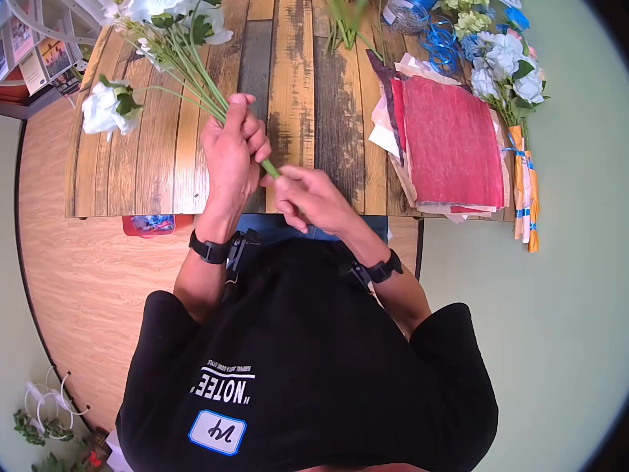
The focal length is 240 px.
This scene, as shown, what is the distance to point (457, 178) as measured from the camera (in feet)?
1.36

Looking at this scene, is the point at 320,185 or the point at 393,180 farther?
the point at 393,180

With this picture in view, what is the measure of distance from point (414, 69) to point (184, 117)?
0.46 meters

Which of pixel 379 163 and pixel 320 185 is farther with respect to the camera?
pixel 379 163

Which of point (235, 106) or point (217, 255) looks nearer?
point (235, 106)

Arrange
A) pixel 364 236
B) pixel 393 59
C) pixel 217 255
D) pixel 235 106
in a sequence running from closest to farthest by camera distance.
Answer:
pixel 235 106, pixel 217 255, pixel 364 236, pixel 393 59

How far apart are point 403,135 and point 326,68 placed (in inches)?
7.36

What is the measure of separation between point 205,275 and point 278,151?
8.90 inches

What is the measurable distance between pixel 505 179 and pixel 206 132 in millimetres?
602

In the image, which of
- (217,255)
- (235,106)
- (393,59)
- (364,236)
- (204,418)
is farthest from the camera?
(393,59)

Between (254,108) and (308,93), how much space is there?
9.8cm

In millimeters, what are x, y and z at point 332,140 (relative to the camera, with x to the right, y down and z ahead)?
(33, -160, 388)

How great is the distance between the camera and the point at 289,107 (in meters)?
0.37

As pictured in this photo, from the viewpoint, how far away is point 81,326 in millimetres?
1017

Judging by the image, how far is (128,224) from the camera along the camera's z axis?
812 mm

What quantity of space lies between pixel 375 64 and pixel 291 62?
165 mm

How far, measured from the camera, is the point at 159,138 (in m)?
0.35

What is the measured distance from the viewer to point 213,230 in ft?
0.94

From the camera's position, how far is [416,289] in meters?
0.39

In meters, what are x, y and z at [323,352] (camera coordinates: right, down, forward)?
(0.012, 0.127, 0.243)

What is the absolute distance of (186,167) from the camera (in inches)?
14.21

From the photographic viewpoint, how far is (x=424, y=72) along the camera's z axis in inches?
15.35

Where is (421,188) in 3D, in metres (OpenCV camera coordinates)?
(0.196, -0.085, 0.406)
